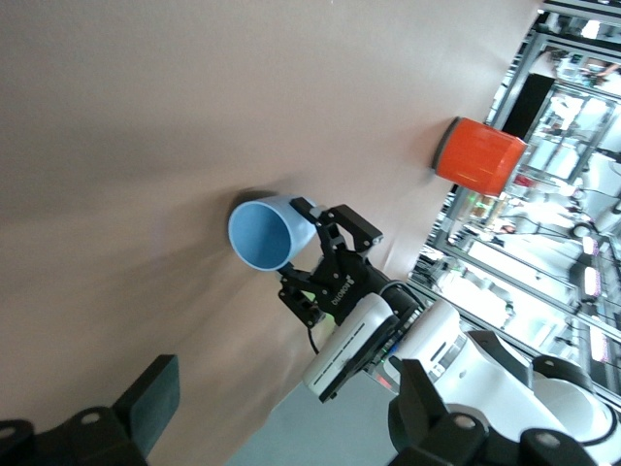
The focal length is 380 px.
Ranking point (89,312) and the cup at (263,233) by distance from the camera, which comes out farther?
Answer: The cup at (263,233).
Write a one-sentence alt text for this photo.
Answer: A white robot arm with a black gripper holds a light blue cup on a tan tabletop, with an orange-red container nearby.
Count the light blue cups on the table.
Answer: One light blue cup
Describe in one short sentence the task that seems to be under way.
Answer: A robot arm is using its gripper to grasp or place a cup on a table.
